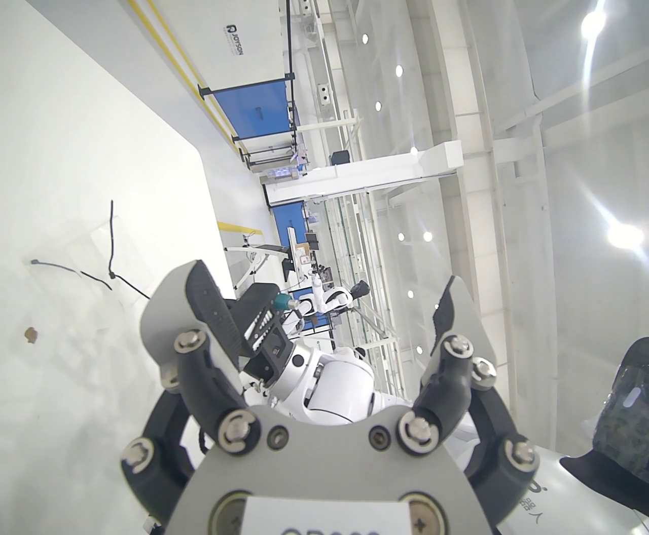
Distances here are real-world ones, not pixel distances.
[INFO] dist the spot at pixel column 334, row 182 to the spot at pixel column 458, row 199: 221cm.
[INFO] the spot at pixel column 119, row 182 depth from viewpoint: 34cm.
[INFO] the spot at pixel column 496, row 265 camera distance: 396cm.
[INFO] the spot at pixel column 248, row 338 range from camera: 20cm.
